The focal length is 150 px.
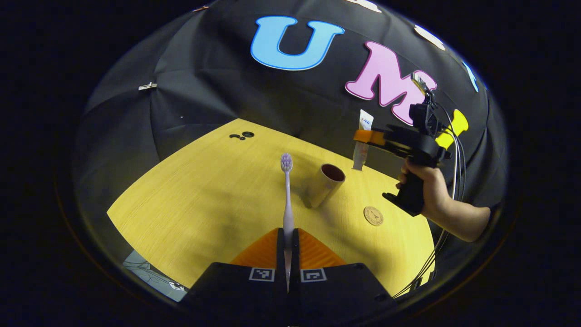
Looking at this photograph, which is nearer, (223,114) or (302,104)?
(302,104)

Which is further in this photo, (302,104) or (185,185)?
(302,104)

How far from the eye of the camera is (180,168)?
13.13 inches

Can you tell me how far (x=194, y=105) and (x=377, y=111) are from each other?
2.637 feet

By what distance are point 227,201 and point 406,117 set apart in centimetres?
71.0

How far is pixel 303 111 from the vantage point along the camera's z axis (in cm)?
56.6

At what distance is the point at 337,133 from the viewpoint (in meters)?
0.600

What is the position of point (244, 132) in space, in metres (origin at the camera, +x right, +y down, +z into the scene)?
(-0.200, -0.172, 0.606)

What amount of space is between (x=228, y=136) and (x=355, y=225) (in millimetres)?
583

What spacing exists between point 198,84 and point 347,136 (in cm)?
74.1

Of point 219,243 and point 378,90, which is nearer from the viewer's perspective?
point 219,243

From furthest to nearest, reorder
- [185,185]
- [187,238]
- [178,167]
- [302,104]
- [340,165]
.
[340,165]
[302,104]
[178,167]
[185,185]
[187,238]

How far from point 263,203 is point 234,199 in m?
0.072

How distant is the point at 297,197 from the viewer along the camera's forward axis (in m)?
0.392

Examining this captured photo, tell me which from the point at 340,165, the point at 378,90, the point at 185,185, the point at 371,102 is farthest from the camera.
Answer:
the point at 340,165

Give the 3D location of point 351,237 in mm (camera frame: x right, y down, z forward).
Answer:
(160, 210, 315)

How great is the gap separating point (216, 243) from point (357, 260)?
1.052ft

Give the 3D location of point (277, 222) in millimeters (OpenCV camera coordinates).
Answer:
(-28, 142, 308)

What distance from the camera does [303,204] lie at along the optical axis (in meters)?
0.375

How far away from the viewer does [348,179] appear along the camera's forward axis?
21.10 inches

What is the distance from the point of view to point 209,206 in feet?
0.916

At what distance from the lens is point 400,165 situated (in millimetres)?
589

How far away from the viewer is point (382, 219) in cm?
39.4
